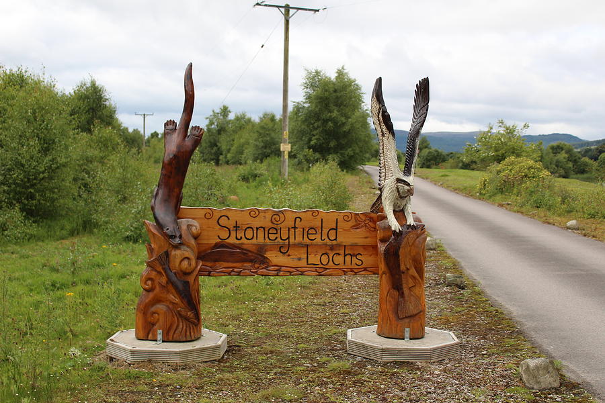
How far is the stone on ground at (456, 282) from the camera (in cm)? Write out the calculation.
Endpoints: (444, 278), (465, 283)
True size ≈ 35.3 cm
Size in the image = sqrt((465 - 444)^2 + (283 - 278)^2) = 22 px
Focal length ≈ 570 px
Distance from the camera = focal length * true size / size in the image = 570 * 35.3 / 22 = 914.6 cm
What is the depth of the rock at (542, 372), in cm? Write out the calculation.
Endpoints: (519, 373), (559, 373)
True size ≈ 34.7 cm
Size in the image = 559 - 519 = 40 px
Distance from the camera = focal length * true size / size in the image = 570 * 34.7 / 40 = 494.5 cm
